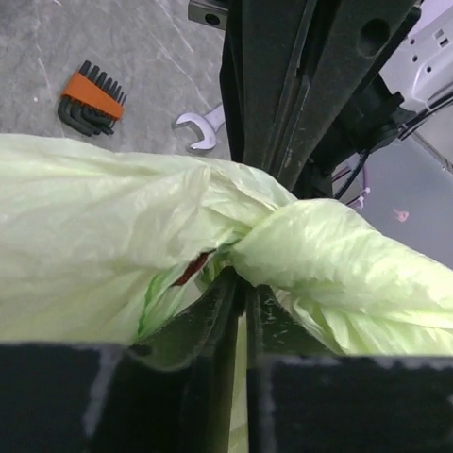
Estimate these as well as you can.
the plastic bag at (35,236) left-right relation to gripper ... Left.
